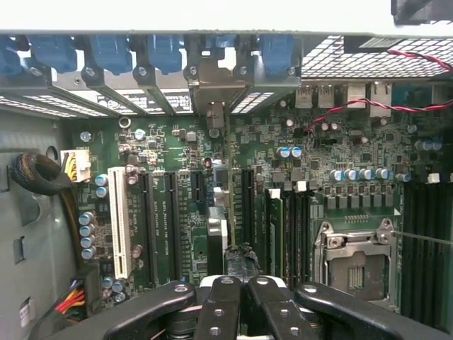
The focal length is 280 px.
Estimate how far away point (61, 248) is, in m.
0.207
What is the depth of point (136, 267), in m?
0.229
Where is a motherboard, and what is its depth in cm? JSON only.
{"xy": [180, 191], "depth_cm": 22.7}
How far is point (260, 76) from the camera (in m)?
0.116
